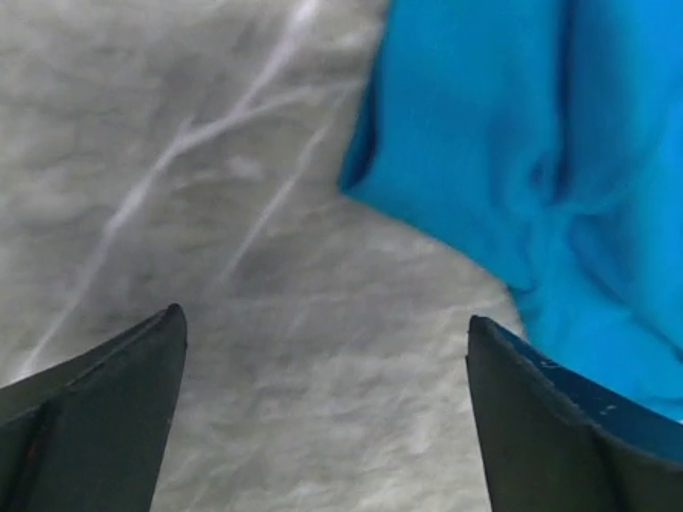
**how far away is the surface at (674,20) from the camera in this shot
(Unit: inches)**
About 7.0 inches.

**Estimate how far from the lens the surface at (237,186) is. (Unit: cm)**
Close to 14.9 centimetres.

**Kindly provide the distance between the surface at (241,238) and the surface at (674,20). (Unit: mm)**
Straight line: 144 millimetres.

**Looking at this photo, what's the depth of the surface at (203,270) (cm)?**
Close to 15.4 centimetres.

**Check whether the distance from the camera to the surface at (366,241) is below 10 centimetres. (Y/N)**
N

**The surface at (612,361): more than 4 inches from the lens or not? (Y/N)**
Y

